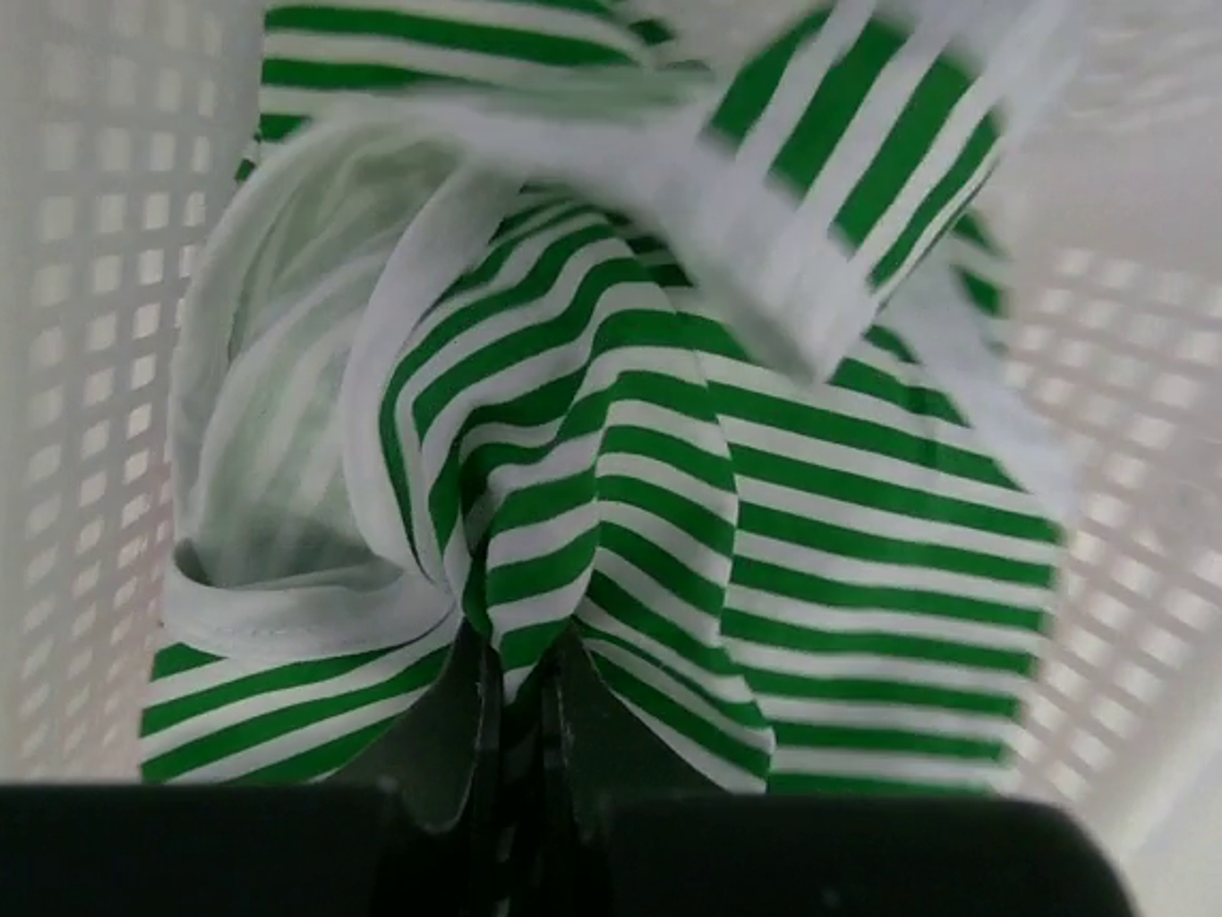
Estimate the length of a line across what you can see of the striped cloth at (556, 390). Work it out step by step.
True size ≈ 15.9 cm
Edges: (176, 386), (1014, 397)
Size in pixels = √((1014 − 176)² + (397 − 386)²) = 838 px
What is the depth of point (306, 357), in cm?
13.8
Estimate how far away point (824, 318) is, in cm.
12.4
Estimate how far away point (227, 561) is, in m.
0.15
